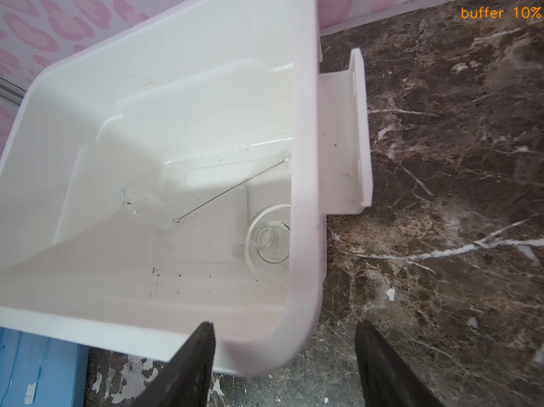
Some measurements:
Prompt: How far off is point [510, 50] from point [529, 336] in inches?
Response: 10.7 inches

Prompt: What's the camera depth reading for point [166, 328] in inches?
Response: 4.7 inches

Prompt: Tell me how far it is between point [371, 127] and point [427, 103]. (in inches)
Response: 2.6 inches

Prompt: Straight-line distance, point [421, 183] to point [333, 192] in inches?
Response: 6.5 inches

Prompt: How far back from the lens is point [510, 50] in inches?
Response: 9.4 inches

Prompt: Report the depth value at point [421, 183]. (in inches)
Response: 9.4 inches

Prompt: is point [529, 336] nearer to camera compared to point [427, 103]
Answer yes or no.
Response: Yes

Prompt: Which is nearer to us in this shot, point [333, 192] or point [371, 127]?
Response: Point [333, 192]

